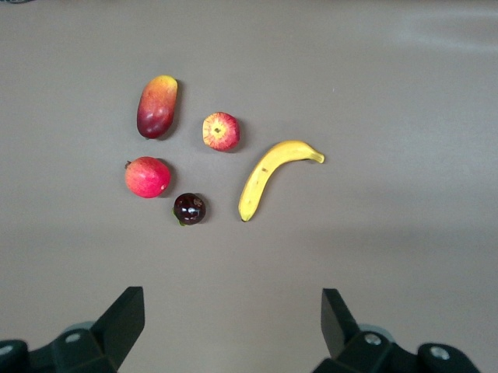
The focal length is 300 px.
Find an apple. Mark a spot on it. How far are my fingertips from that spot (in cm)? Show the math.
Where the fingertips would meet: pixel (232, 303), depth ~ 16.4 cm
Apple: pixel (220, 126), depth ~ 52.4 cm
Forward = object depth - fingertip depth = 52.4 - 16.4 = 36.0 cm
Right of the fingertips ~ -4.3 cm
Down from the fingertips ~ -17.3 cm
Straight-line distance = sqrt(forward**2 + right**2 + down**2) = sqrt(36.0**2 + (-4.3)**2 + (-17.3)**2) = 40.2 cm
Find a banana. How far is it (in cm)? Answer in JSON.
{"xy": [289, 151], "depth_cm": 54.4}
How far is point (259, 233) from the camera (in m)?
0.596
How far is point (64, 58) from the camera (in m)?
0.604
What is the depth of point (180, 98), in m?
0.590
